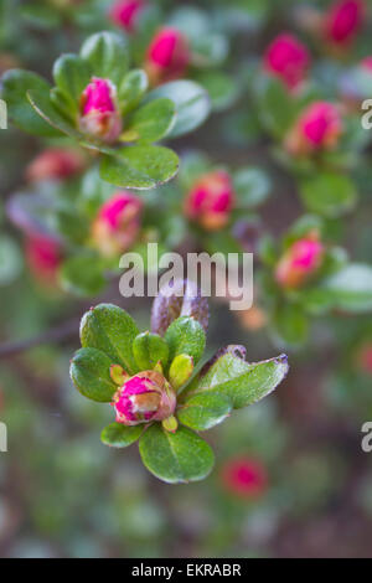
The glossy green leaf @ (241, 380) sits 0.20 metres from the camera.
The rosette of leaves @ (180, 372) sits 0.21 metres from the camera.
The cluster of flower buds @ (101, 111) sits 0.23 metres from the camera.
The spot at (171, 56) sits 0.29 metres from the camera.
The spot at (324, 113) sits 0.29 metres from the camera.
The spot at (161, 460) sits 0.20 metres from the camera.
